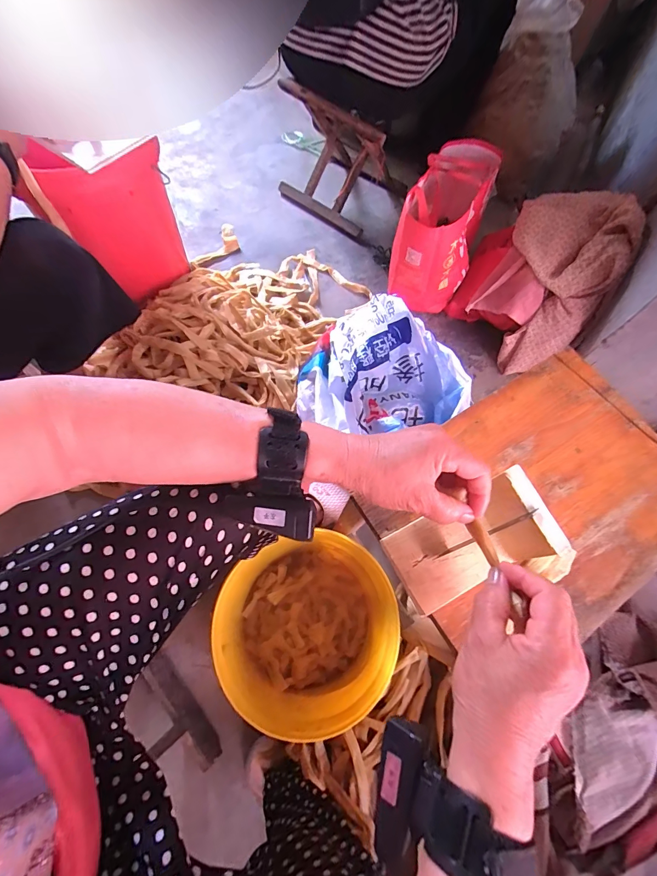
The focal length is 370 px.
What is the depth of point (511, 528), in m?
0.286
